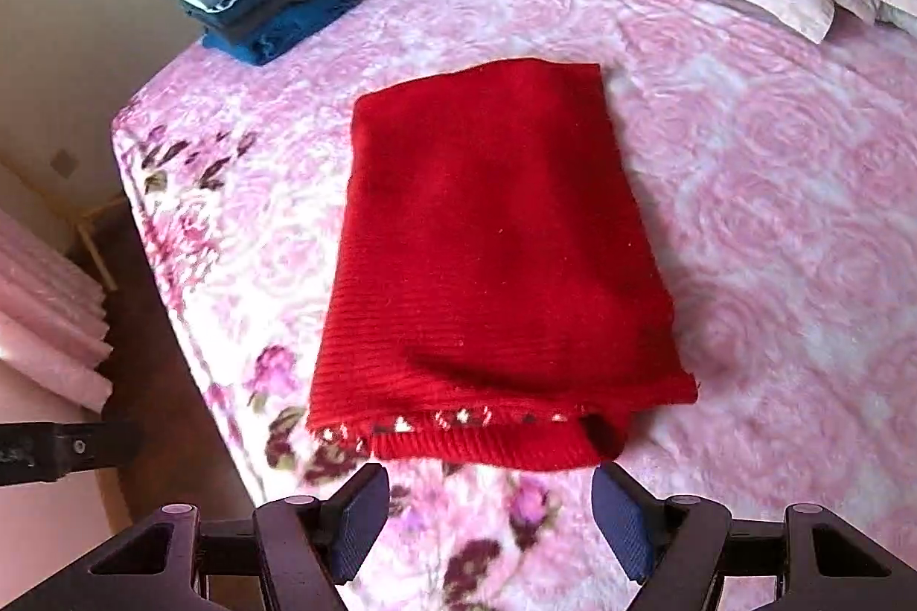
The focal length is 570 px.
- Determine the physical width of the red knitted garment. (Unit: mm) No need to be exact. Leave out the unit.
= 264
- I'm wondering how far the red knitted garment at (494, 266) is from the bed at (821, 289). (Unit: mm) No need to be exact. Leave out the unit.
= 273
